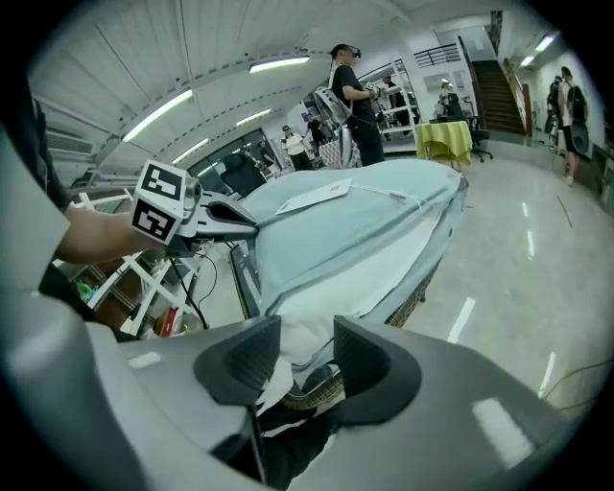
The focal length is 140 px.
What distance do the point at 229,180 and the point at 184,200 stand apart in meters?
1.237

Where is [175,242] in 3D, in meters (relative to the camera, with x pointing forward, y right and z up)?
(0.161, -0.183, 0.004)

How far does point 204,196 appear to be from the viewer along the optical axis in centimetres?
19.9

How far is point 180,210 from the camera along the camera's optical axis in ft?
0.449

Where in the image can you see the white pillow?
(355,278)

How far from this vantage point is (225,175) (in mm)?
1123

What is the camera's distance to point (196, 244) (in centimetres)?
18.8

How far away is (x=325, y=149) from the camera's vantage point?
8.131ft

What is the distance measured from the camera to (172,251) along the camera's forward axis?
16.9cm

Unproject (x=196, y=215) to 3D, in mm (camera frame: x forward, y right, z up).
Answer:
(173, -156, 42)

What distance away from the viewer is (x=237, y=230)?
0.212 m

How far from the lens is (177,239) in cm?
16.0

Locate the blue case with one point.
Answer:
(345, 217)
